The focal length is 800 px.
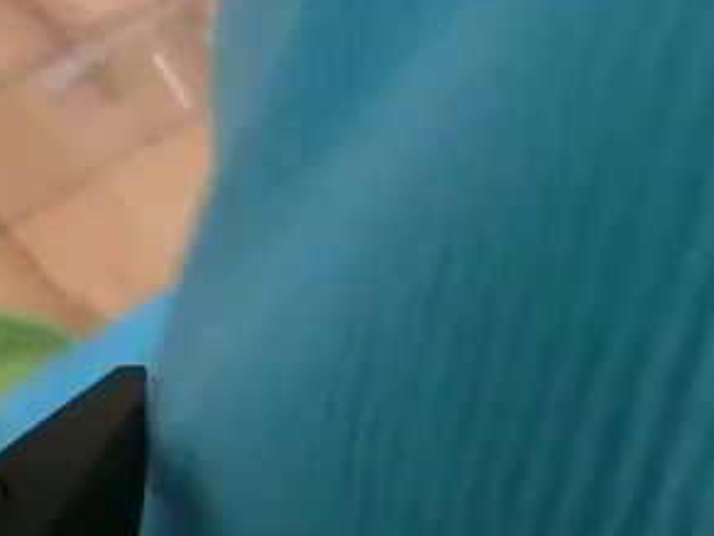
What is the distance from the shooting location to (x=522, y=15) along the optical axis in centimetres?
7.6

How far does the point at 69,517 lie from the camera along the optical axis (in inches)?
2.60

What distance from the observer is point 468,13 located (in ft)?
0.276

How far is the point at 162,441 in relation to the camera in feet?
0.300

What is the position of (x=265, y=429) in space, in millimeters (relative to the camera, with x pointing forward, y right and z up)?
(84, -10, -17)

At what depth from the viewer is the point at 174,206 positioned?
0.317 m

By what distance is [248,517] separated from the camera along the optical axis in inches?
3.30

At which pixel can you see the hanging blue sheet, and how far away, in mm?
(541, 255), 72 mm

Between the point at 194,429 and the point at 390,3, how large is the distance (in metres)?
0.054

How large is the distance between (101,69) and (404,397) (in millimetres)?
309

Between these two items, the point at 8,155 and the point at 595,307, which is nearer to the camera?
the point at 595,307

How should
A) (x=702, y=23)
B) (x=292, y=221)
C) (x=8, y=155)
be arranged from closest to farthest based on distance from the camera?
1. (x=702, y=23)
2. (x=292, y=221)
3. (x=8, y=155)

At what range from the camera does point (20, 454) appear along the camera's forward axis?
0.072 meters

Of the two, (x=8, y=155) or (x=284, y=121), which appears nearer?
(x=284, y=121)

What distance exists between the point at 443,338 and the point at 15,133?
0.981 feet

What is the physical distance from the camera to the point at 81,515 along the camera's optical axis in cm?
7.0

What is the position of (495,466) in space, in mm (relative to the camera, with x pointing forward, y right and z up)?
(73, 12, -17)
